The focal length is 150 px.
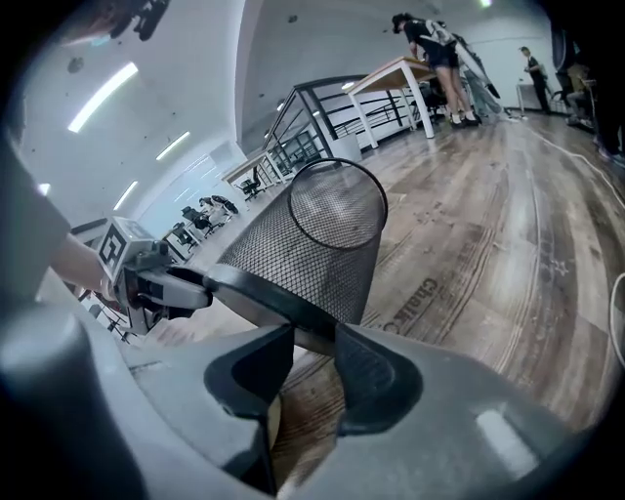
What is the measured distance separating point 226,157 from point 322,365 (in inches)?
240.12

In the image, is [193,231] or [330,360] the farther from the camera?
[193,231]

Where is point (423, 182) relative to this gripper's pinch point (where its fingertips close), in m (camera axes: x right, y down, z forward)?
(0.431, -0.316, 0.355)

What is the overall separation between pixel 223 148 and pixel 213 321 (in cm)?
588.5

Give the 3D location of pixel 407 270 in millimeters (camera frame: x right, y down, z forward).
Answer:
(184, 42, 257)

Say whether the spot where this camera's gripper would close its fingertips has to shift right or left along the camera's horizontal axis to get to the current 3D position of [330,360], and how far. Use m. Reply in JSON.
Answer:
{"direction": "right", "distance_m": 0.035}

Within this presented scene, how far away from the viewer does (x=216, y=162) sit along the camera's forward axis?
4.10 m

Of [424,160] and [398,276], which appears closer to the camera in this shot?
[398,276]

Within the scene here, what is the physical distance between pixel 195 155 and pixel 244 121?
6.929 ft

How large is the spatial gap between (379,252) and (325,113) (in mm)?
1830

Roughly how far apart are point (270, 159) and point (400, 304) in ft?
10.34

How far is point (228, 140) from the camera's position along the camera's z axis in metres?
3.95

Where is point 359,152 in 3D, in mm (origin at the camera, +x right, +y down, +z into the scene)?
(441, -932, 1226)

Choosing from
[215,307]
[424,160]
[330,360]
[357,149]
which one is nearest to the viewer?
[330,360]

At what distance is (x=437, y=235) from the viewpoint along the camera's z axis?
0.891 feet

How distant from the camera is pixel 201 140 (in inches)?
138.47

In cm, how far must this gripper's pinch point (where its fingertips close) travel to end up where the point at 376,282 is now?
21.5

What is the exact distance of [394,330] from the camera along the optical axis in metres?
0.19

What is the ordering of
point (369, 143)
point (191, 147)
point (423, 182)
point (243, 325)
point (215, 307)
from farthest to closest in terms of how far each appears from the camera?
point (191, 147)
point (369, 143)
point (215, 307)
point (423, 182)
point (243, 325)

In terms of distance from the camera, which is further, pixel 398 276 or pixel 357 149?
pixel 357 149

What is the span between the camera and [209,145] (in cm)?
375.1

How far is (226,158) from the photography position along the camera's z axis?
13.792 feet

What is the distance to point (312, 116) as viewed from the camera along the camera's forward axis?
1.28 m

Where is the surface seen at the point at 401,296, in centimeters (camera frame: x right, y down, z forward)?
(15.4, 8.2, 22.9)

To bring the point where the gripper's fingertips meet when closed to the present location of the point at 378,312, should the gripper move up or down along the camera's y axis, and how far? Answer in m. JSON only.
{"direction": "down", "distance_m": 0.055}

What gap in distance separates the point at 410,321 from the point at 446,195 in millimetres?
409

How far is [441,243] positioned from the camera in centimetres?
25.3
